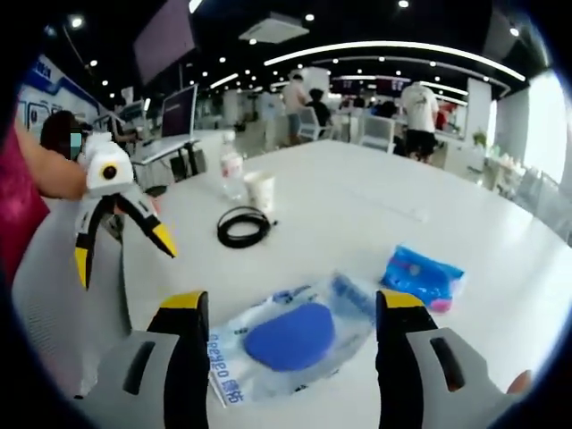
Q: Give the pixel coordinates of the paper cup. Answer 'null' if you can't see it.
A: x=260, y=190
Q: What is the Euclidean distance between the spot at pixel x=298, y=275 and the spot at pixel x=345, y=357? Reply in plain English.
A: My estimate is 14.7 centimetres.
